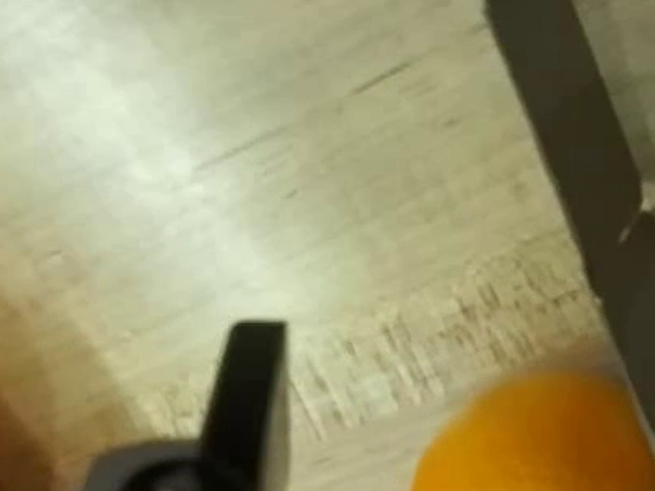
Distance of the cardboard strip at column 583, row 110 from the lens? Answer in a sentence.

From where the picture was taken, the cardboard strip at column 583, row 110 is about 20.7 centimetres away.

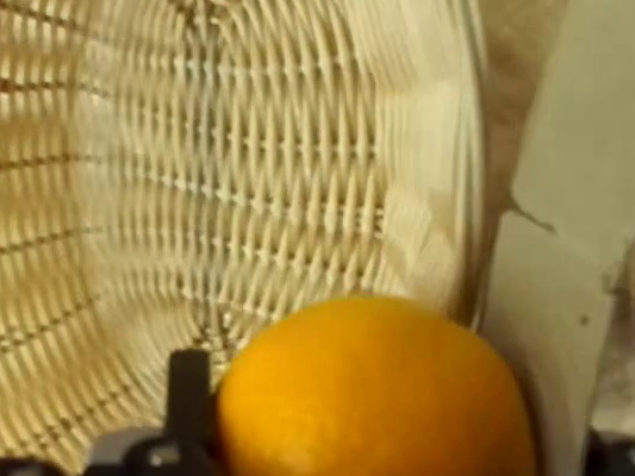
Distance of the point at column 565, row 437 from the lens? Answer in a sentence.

From where the picture was taken, the point at column 565, row 437 is about 13.7 centimetres away.

